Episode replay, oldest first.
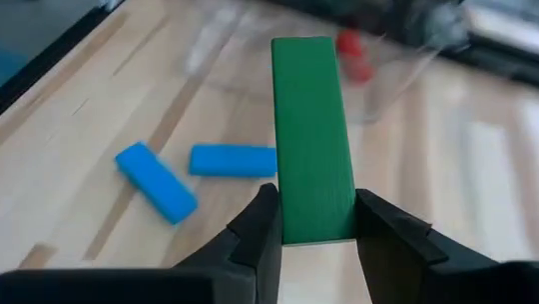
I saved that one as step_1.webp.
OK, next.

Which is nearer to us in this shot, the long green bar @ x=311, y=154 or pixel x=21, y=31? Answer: the long green bar @ x=311, y=154
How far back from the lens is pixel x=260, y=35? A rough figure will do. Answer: about 16in
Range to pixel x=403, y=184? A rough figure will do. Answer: about 12in
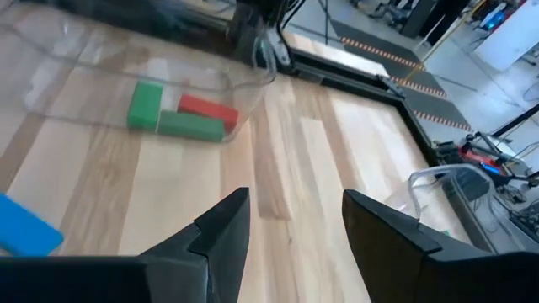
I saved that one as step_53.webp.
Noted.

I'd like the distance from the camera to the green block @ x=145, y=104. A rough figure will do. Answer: about 12in
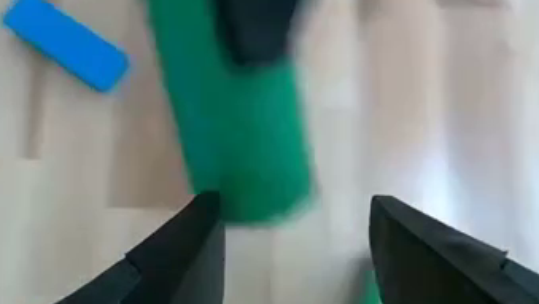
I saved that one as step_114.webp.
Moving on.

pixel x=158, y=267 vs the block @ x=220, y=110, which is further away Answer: the block @ x=220, y=110
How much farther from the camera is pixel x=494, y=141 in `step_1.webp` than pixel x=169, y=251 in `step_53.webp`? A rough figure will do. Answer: 12in
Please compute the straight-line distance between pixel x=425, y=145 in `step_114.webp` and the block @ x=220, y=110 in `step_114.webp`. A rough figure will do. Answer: about 8in
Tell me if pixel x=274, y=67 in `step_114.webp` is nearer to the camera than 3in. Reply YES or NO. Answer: NO
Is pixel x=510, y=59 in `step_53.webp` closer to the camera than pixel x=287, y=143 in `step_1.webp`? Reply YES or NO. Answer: NO
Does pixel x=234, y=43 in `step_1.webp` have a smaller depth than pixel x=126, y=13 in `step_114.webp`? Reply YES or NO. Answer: NO
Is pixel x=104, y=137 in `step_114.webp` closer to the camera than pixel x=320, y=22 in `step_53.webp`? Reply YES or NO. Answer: YES
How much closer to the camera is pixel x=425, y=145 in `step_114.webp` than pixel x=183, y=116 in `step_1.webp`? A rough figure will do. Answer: 2in
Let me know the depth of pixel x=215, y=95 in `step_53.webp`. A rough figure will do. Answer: about 16in
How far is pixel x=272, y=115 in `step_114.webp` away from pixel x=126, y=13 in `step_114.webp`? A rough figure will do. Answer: about 9in
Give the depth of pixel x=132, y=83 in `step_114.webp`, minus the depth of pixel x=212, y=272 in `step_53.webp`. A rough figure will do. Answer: 9in
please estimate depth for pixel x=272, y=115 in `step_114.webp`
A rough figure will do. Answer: about 4in
